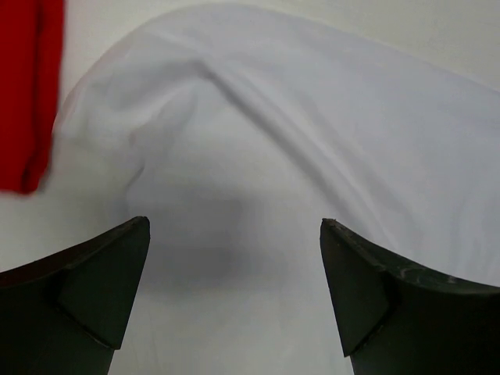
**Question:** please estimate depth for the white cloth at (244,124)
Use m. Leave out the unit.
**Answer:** 0.22

